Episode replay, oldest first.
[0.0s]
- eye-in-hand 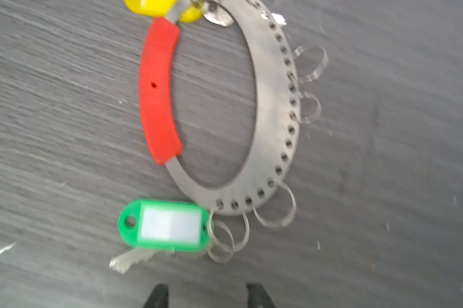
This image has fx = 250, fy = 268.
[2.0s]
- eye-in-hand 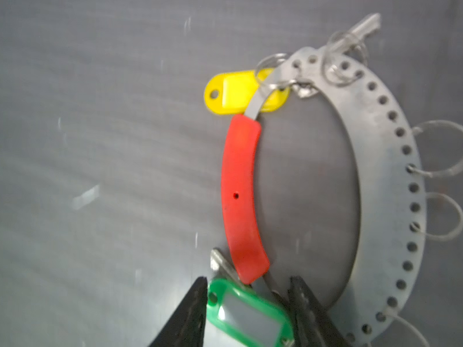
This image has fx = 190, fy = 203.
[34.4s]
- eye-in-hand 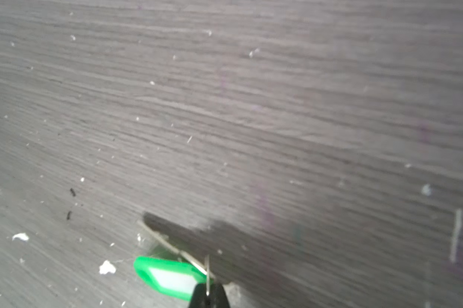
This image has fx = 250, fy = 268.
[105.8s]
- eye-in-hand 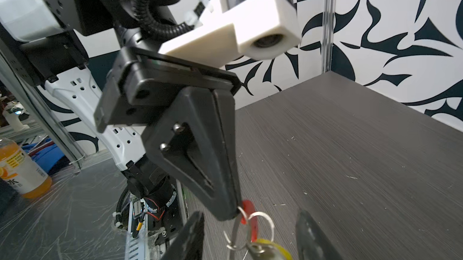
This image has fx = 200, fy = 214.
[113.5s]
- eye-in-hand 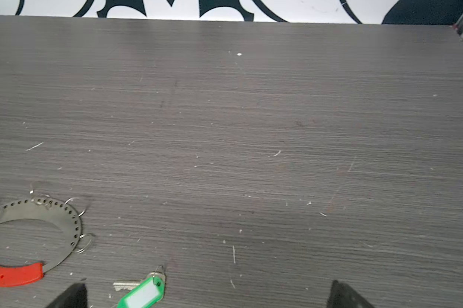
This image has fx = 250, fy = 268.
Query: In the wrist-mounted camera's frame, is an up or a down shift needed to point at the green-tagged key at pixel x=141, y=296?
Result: down
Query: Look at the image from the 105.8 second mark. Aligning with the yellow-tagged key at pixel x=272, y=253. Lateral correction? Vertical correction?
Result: right 1 centimetre / down 3 centimetres
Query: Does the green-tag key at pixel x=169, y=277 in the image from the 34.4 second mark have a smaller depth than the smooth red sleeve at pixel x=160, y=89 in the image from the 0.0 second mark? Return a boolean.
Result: true
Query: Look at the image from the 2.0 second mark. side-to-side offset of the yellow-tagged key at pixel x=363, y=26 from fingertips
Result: right 6 centimetres
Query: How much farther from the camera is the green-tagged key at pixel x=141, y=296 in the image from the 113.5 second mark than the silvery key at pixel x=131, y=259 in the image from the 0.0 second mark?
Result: 12 centimetres
